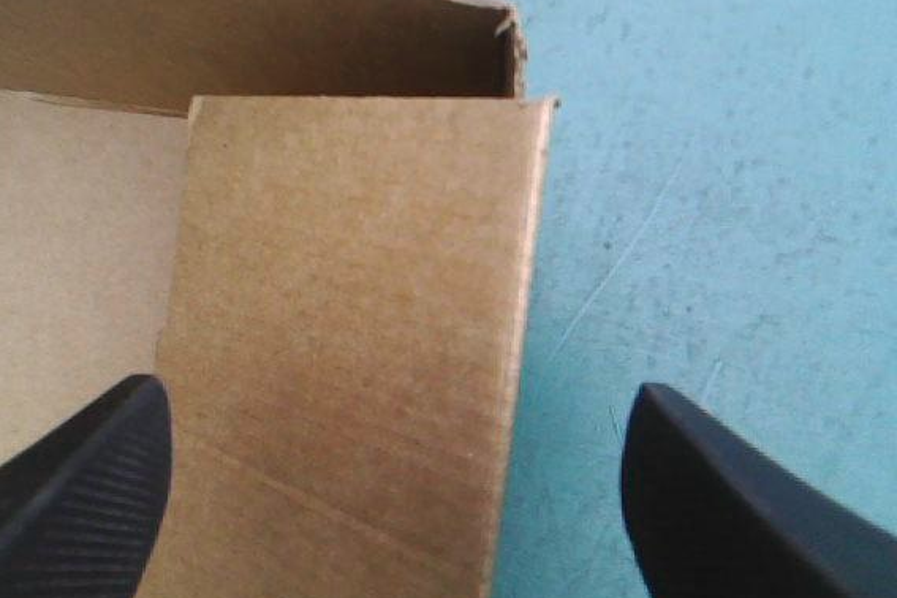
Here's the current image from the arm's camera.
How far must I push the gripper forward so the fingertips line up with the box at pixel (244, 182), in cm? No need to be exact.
7 centimetres
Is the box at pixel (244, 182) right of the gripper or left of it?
left
